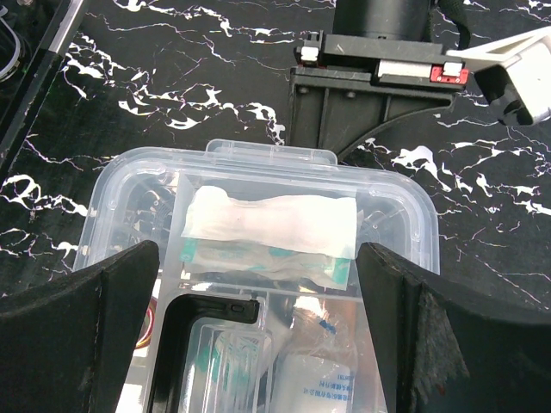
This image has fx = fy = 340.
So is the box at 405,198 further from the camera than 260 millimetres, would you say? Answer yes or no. No
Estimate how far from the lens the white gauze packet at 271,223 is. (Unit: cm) Around 16.8 centimetres
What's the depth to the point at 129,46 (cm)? Around 33.4 centimetres
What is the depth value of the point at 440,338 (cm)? Around 7.9 centimetres
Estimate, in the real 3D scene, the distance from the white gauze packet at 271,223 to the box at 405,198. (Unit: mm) Around 66 millimetres
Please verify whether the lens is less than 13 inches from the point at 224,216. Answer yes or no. Yes
